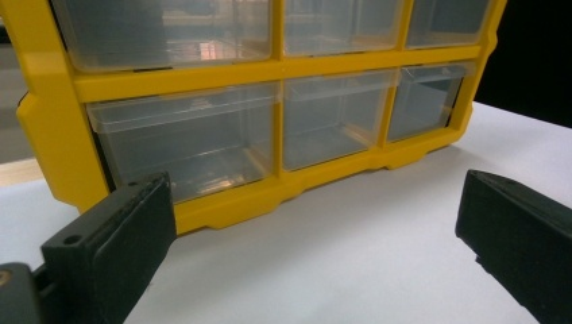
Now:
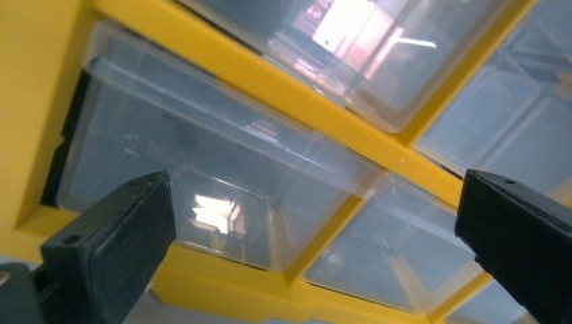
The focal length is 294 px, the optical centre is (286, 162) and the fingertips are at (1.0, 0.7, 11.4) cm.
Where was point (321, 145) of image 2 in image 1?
[237, 91]
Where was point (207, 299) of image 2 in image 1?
[238, 212]
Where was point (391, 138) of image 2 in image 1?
[270, 61]
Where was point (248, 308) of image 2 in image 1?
[265, 203]
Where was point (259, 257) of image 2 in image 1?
[253, 175]
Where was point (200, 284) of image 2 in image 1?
[229, 206]
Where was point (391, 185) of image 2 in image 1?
[289, 86]
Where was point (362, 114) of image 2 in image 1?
[244, 60]
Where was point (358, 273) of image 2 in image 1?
[324, 149]
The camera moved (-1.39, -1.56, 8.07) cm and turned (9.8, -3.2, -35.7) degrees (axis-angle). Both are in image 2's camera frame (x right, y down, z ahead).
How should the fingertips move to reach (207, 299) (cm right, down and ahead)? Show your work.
Match in image 1: (238, 212)
Lens distortion: small
With the camera's turn undone = (238, 212) rotated by (-9.8, 3.2, 35.7) degrees = (216, 228)
Disparity in y = 228 - 299 = -71 px
Pixels from centre = 228 - 162 = 66 px
Depth = (focal length * move down - pixels from centre * move ahead) / disparity = (294 * (-1.56) - 66 * 8.07) / (-71) = (-458.64 - 532.62) / (-71) = -991.26 / (-71) = 14.0 cm
Right of the camera = (x - centre x) * depth / focal length = (207 - 286) * 14.0 / 294 = -3.8 cm
Down from the camera = (y - centre y) * depth / focal length = (299 - 162) * 14.0 / 294 = 6.5 cm
Offset = (right, down, depth) - fingertips = (-3.8, 6.5, 14.0) - (1.0, 0.7, 11.4) = (-4.8, 5.8, 2.6) cm
Between the fingers? no
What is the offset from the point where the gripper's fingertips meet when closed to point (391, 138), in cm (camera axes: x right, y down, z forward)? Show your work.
Match in image 1: (270, 61)
Lens distortion: small
With the camera's turn undone = (270, 61) rotated by (-9.8, 3.2, 35.7) degrees = (331, 125)
Disparity in x = 331 - 391 = -60 px
Pixels from centre = 331 - 286 = 45 px
Depth = (focal length * move right - pixels from centre * move ahead) / disparity = (294 * (-1.39) - 45 * 8.07) / (-60) = (-408.66 - 363.15) / (-60) = -771.81 / (-60) = 12.9 cm
Right of the camera = (x - centre x) * depth / focal length = (391 - 286) * 12.9 / 294 = 4.6 cm
Down from the camera = (y - centre y) * depth / focal length = (138 - 162) * 12.9 / 294 = -1.1 cm
Offset = (right, down, depth) - fingertips = (4.6, -1.1, 12.9) - (1.0, 0.7, 11.4) = (3.6, -1.8, 1.5) cm
Between the fingers? no
